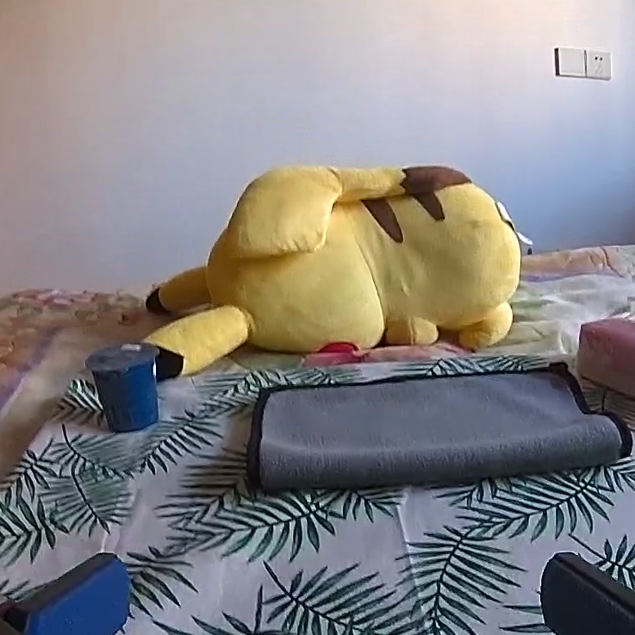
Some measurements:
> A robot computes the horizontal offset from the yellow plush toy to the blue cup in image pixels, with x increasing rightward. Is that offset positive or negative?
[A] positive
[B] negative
B
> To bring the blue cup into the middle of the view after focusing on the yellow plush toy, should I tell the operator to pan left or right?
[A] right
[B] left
B
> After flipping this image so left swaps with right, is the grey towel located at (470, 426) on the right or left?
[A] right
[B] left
B
